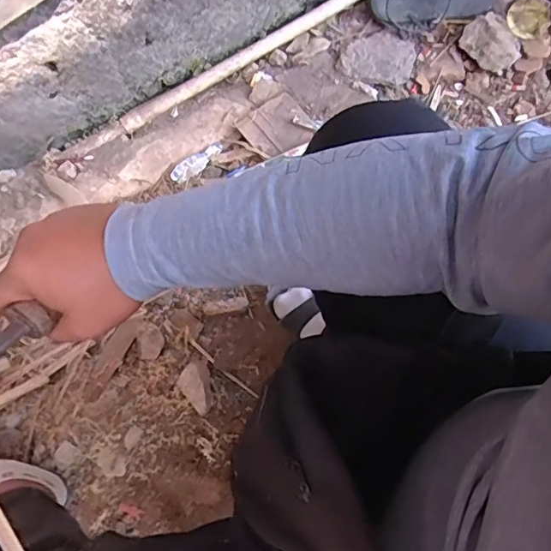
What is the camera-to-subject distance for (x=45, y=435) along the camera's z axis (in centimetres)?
76.8

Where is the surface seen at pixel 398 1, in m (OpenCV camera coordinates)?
(0.222, -0.491, 0.885)

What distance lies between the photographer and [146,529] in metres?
0.73

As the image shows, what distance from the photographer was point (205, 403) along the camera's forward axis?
772 mm

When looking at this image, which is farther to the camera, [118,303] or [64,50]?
[64,50]

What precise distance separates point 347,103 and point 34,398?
0.69 m

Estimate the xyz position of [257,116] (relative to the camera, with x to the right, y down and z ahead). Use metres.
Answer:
(-0.029, -0.275, 0.876)

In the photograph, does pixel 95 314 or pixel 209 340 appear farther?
pixel 209 340

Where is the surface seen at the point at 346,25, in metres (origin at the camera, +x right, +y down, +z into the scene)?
(0.132, -0.459, 0.915)

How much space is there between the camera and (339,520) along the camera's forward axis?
27.6cm

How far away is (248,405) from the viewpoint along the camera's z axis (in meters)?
0.77

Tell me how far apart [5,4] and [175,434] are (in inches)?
24.16

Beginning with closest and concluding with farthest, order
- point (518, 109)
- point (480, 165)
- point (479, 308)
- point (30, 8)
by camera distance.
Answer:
1. point (480, 165)
2. point (479, 308)
3. point (30, 8)
4. point (518, 109)

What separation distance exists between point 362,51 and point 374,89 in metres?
0.07

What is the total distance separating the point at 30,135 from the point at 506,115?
2.666 feet

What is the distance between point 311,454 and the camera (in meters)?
0.30

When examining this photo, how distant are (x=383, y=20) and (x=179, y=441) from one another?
0.79 m

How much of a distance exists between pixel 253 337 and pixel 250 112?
0.39 m

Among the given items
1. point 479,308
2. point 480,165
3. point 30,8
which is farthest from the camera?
point 30,8

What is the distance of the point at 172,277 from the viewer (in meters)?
0.35

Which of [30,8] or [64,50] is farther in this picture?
[64,50]

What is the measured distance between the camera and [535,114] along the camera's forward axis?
88.0 centimetres

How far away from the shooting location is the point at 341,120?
44.4 cm
